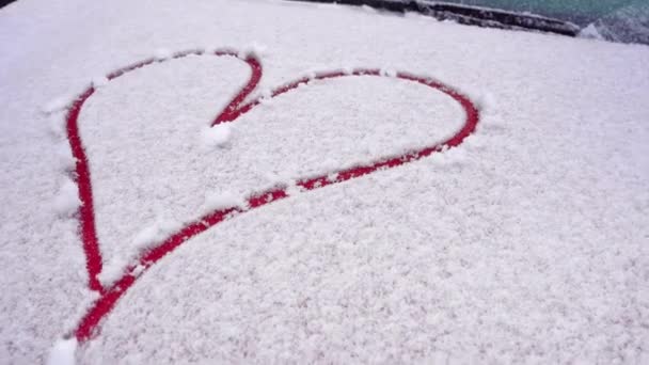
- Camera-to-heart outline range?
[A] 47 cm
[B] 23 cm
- [A]
